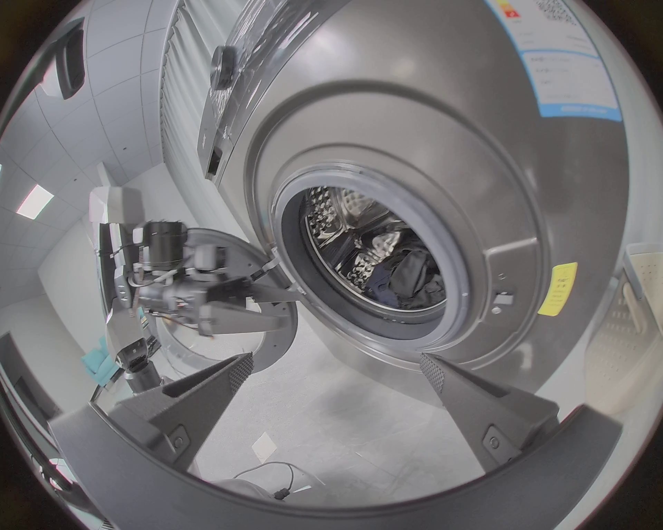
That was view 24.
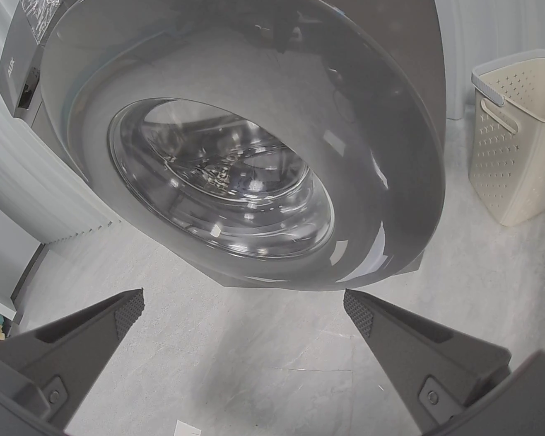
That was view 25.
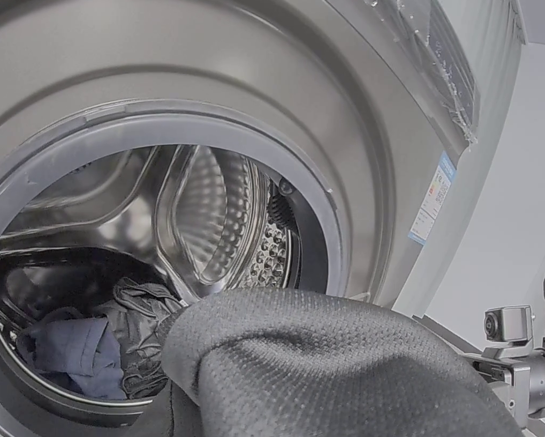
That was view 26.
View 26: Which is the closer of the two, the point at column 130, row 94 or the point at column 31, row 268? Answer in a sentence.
Of the point at column 31, row 268 and the point at column 130, row 94, the one nearer the lens is the point at column 130, row 94.
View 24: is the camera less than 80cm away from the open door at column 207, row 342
Yes
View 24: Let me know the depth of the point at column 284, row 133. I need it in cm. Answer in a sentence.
In camera coordinates, the point at column 284, row 133 has a depth of 15.5cm.
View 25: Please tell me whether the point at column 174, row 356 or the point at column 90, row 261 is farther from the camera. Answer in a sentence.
When the point at column 174, row 356 and the point at column 90, row 261 are compared by camera distance, the farther is the point at column 90, row 261.
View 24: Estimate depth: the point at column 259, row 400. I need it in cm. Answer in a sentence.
The distance between the camera and the point at column 259, row 400 comes out to 66.7cm.
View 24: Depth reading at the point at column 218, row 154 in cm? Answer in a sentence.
Along the camera's viewing axis, the point at column 218, row 154 is 24.4cm out.
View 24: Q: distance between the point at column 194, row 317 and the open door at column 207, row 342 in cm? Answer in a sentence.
The open door at column 207, row 342 lies at a distance from the point at column 194, row 317 of about 39.1cm.
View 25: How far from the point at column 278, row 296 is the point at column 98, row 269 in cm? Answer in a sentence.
Taking depth into account, the point at column 98, row 269 and the point at column 278, row 296 are 136.2cm apart.
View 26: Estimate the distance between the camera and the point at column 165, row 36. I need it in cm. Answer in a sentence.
The estimated depth of the point at column 165, row 36 from the camera is 12.8cm.
